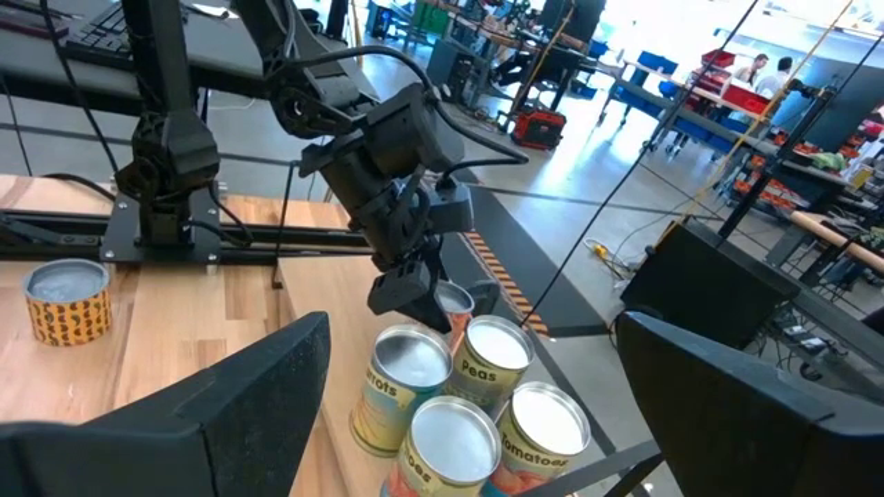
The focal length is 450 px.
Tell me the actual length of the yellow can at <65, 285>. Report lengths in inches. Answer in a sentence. The true length of the yellow can at <65, 285>, not its pixel size, is 3.4 in.
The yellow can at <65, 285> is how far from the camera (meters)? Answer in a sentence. The distance between the lens and the yellow can at <65, 285> is 0.429 m.
